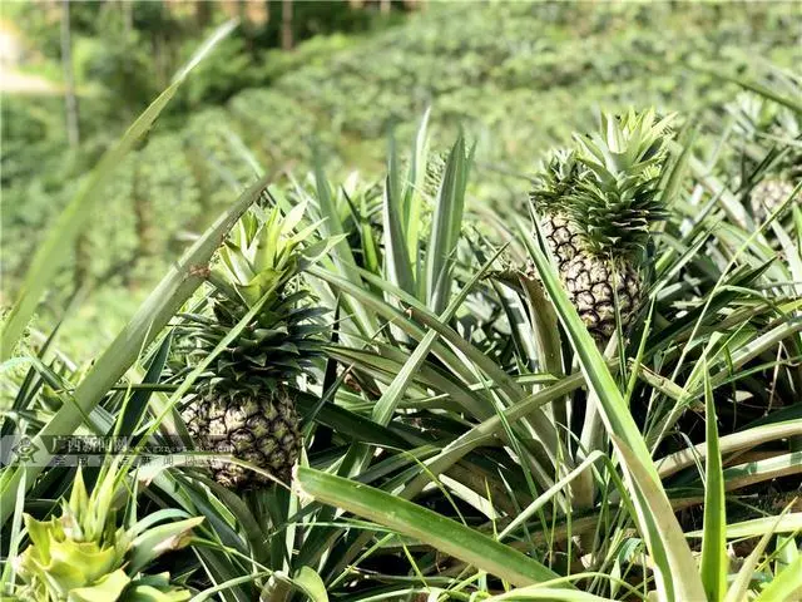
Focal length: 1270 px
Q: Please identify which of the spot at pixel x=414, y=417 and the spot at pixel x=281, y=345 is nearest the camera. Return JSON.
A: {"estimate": "spot at pixel x=281, y=345"}
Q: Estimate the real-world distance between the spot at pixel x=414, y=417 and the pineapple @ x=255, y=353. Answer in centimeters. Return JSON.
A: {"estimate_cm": 30}
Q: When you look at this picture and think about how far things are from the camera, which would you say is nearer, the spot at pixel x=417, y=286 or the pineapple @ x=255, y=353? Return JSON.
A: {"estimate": "pineapple @ x=255, y=353"}
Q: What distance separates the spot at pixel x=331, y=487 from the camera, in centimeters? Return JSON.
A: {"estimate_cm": 111}
